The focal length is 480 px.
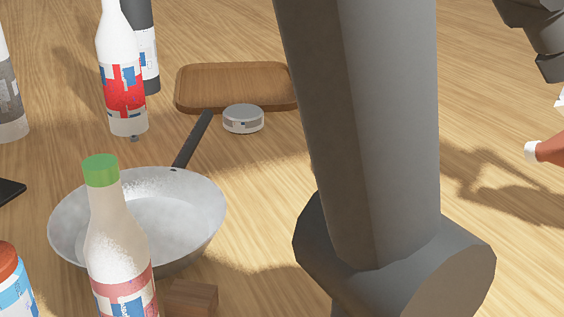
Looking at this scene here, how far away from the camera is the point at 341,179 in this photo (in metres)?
0.28

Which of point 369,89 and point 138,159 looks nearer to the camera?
point 369,89

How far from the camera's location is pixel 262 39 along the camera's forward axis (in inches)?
60.96

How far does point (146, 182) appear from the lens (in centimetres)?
76.6

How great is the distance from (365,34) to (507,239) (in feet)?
1.92

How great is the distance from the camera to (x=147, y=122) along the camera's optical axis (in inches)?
38.44

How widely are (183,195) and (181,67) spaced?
585 millimetres

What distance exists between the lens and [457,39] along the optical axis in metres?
1.59

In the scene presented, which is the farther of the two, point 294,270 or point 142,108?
point 142,108

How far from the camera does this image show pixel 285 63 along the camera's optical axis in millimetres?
1291

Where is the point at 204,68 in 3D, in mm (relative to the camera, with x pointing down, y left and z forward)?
(-243, 209, 1286)

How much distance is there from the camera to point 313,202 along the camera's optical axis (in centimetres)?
38.6

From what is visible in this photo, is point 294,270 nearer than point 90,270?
No

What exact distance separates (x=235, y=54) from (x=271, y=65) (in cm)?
15.4

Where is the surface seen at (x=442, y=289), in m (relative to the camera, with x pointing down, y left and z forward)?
(0.088, -0.108, 0.326)

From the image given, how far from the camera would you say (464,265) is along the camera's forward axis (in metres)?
0.33

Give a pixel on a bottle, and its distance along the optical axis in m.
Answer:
[117,252], 0.439 m

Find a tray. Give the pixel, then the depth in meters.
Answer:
(234,86), 1.182 meters

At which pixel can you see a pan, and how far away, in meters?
[158, 208], 0.741 meters

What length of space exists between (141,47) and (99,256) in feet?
2.40
